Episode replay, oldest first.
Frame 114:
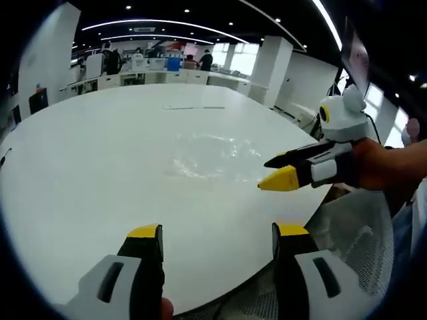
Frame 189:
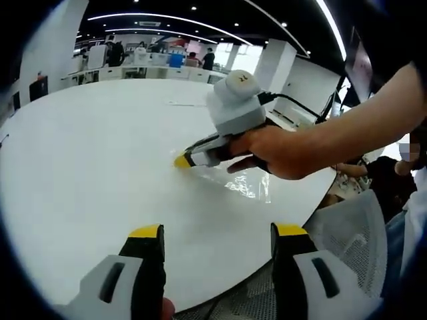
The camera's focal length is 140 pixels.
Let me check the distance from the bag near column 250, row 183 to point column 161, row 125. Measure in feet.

1.0 feet

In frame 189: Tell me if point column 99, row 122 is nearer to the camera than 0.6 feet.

nope

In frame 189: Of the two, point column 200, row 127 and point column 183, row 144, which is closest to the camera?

point column 183, row 144

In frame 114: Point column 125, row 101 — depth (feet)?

1.7 feet

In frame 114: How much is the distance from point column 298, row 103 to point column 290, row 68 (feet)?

4.5 feet

